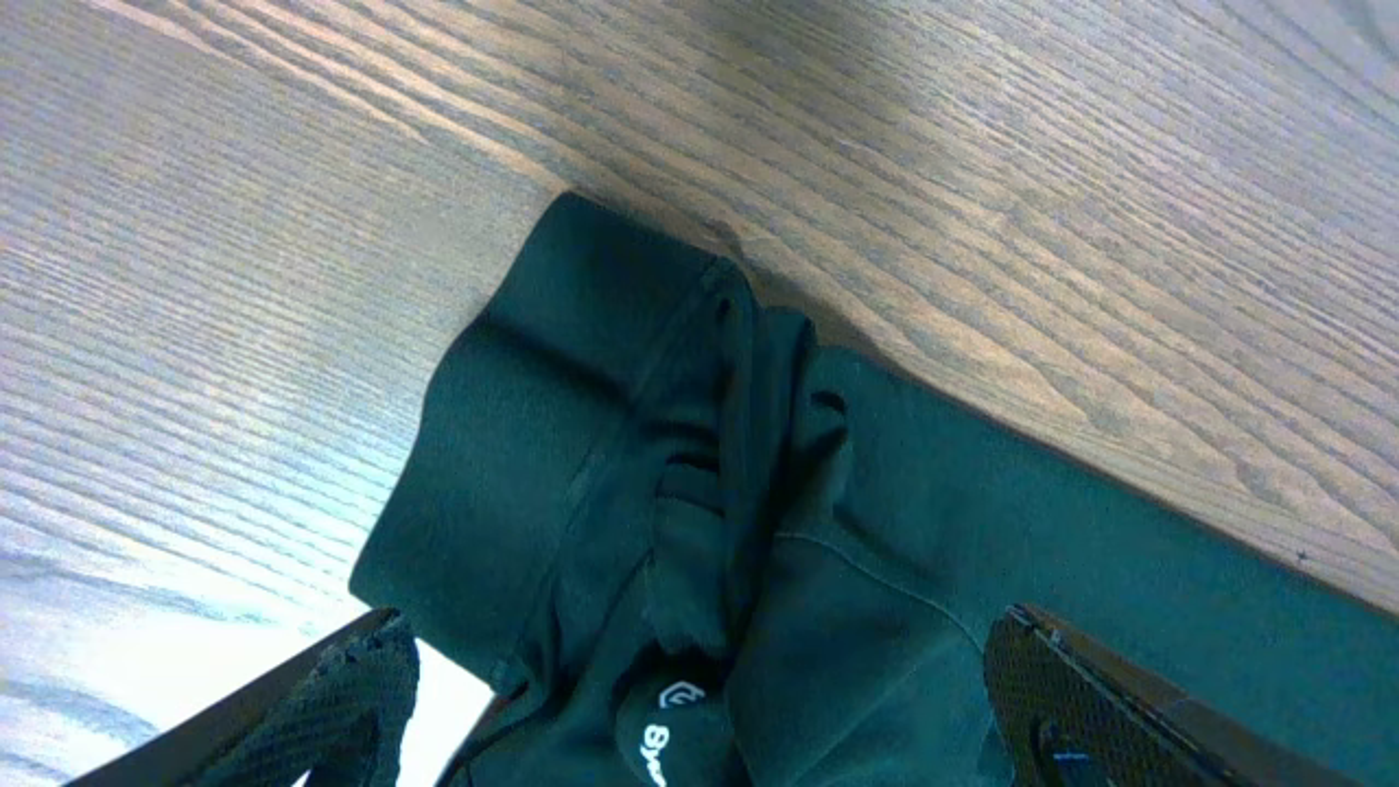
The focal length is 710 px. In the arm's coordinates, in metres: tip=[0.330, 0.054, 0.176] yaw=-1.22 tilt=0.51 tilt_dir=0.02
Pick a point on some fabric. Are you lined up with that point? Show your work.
Fabric: pixel (702, 510)
Where the gripper would land: (619, 493)
Offset right in the picture ≈ 0.030 m
Offset up in the picture ≈ -0.006 m
Picture right, in the arm's axes = (cos(yaw), sin(yaw)) = (cos(-1.22), sin(-1.22)) = (0.344, -0.939)
Picture up, in the arm's axes = (-sin(yaw), cos(yaw)) = (0.939, 0.344)
Move = offset right × picture right + offset up × picture up = 0.030 × (0.344, -0.939) + (-0.006) × (0.939, 0.344) = (0.005, -0.030) m
New position = tip + move = (0.330, 0.054) + (0.005, -0.030) = (0.335, 0.024) m
Distance to move = √(0.005² + (-0.030)²) = 0.030 m
Lined up (within 0.02 m)? 0.030 ≥ 0.02, so no
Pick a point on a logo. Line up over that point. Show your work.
Logo: pixel (683, 691)
Where the gripper would land: (619, 493)
Offset right in the picture ≈ 0.024 m
Offset up in the picture ≈ -0.072 m
Picture right, in the arm's axes = (cos(yaw), sin(yaw)) = (cos(-1.22), sin(-1.22)) = (0.344, -0.939)
Picture up, in the arm's axes = (-sin(yaw), cos(yaw)) = (0.939, 0.344)
Move = offset right × picture right + offset up × picture up = 0.024 × (0.344, -0.939) + (-0.072) × (0.939, 0.344) = (-0.059, -0.047) m
New position = tip + move = (0.330, 0.054) + (-0.059, -0.047) = (0.271, 0.007) m
Distance to move = √((-0.059)² + (-0.047)²) = 0.075 m
Lined up before the move (within 0.02 m)? 0.075 ≥ 0.02, so no
